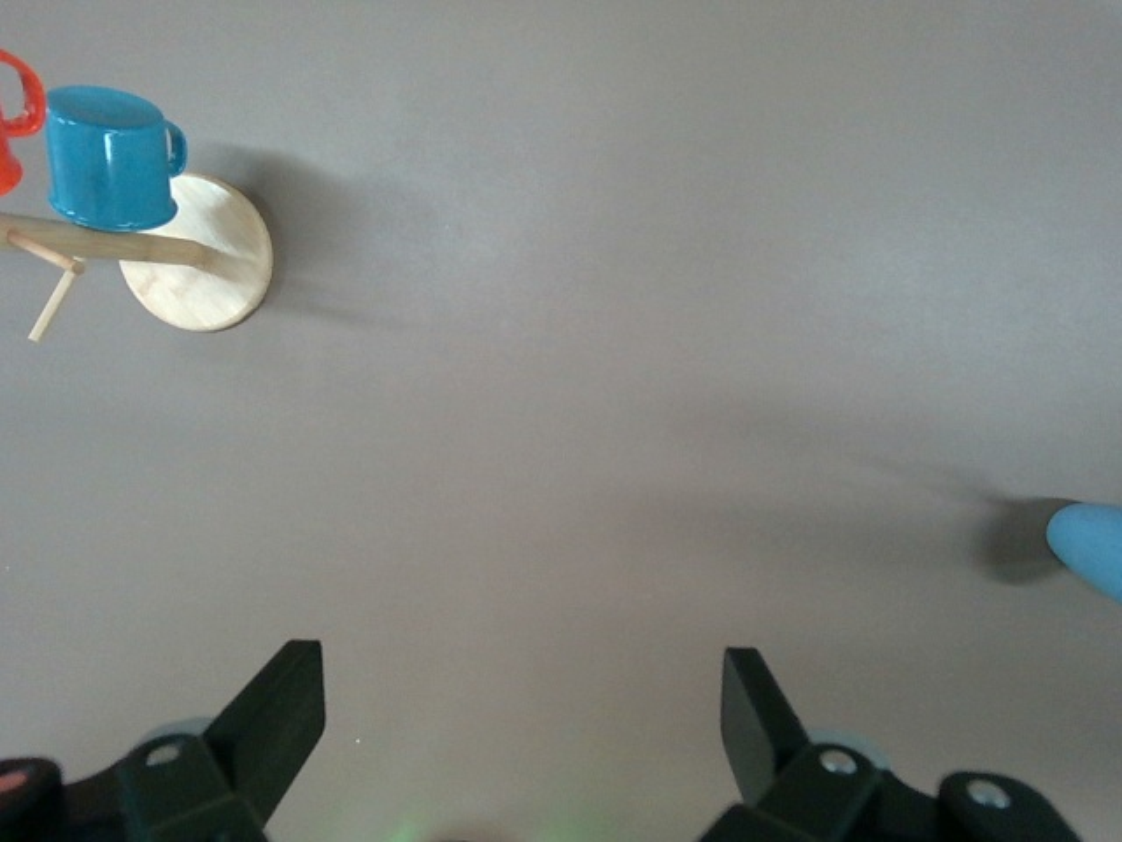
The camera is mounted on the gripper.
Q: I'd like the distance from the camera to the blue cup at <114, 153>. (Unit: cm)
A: Roughly 42.2 centimeters.
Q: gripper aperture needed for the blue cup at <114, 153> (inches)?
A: Roughly 3.5 inches.
